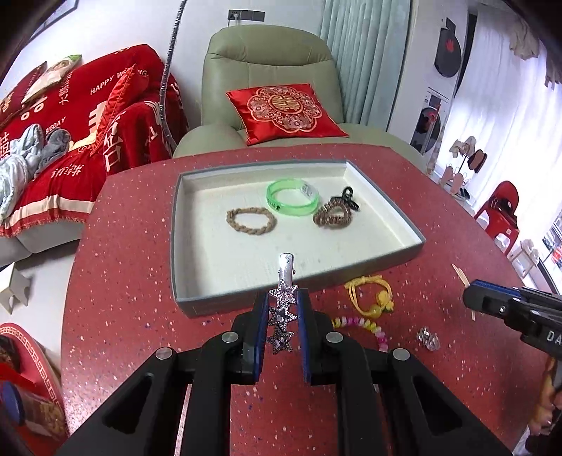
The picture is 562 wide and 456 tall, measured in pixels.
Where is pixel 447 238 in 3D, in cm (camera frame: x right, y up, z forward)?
(29.1, 0.3, 30.4)

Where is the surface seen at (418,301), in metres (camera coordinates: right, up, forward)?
(0.162, -0.073, 0.216)

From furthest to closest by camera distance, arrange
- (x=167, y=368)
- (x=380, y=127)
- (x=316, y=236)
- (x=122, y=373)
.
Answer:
(x=380, y=127)
(x=316, y=236)
(x=122, y=373)
(x=167, y=368)

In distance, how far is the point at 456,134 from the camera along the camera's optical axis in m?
1.478

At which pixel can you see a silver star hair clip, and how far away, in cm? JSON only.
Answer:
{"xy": [282, 312], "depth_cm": 12.3}

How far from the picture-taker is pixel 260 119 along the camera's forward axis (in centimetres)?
72.3

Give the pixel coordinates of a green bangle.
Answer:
(292, 197)

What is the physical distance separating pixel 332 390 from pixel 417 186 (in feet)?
1.494

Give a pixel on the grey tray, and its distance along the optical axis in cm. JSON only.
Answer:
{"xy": [386, 206], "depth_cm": 29.9}

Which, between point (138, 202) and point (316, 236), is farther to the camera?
point (138, 202)

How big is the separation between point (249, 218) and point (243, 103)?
0.747 m

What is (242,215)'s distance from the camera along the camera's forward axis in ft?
0.923

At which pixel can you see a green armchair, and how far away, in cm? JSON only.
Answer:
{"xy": [267, 70], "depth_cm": 85.4}

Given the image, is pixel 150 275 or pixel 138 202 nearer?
pixel 150 275

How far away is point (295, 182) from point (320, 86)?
3.315 ft

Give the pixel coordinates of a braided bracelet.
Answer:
[251, 220]

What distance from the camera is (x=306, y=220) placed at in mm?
285

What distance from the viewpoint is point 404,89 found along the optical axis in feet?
2.811

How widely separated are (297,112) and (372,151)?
0.409m

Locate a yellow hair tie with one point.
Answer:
(370, 292)

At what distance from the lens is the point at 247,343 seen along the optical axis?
0.255 ft

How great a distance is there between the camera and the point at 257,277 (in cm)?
21.9

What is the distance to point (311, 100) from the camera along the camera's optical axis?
82.0 cm
